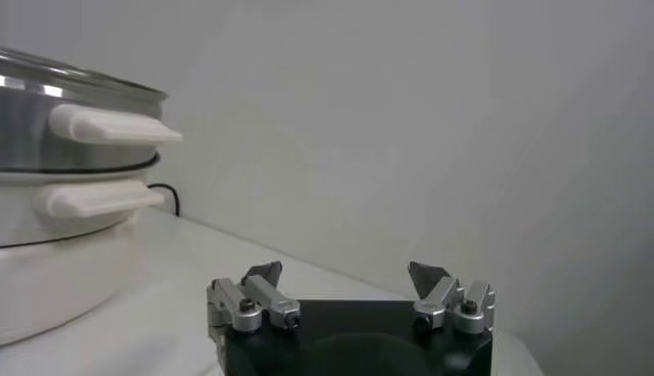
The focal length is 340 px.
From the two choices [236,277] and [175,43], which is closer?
[236,277]

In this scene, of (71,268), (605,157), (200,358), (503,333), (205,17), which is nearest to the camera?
(71,268)

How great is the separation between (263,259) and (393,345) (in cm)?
43.5

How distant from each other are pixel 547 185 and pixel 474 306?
41.2 cm

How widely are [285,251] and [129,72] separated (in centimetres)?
44.3

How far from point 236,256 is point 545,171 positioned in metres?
0.474

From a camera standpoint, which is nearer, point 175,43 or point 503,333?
point 503,333

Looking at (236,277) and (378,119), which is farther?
(378,119)

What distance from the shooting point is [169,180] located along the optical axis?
2.048 ft

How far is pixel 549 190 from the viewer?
48.2cm

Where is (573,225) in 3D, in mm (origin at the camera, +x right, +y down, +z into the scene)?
(348, 48, 482)

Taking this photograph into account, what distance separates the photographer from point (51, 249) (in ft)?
0.858

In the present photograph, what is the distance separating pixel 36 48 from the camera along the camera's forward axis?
0.661 m

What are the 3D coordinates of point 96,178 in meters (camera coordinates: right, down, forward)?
(-0.187, -0.011, 0.268)

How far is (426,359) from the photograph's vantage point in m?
0.129

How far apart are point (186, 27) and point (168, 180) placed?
27.4 cm

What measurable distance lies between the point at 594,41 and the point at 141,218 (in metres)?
0.725

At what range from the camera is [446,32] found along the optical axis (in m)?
0.486

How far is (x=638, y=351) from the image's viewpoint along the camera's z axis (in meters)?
0.487

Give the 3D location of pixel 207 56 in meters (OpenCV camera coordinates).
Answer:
(-0.214, -0.235, 0.587)

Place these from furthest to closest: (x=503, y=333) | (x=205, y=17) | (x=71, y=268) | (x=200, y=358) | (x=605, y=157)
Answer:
1. (x=205, y=17)
2. (x=503, y=333)
3. (x=605, y=157)
4. (x=200, y=358)
5. (x=71, y=268)

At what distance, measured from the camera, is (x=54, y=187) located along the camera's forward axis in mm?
241

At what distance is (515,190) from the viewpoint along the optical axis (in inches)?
19.39
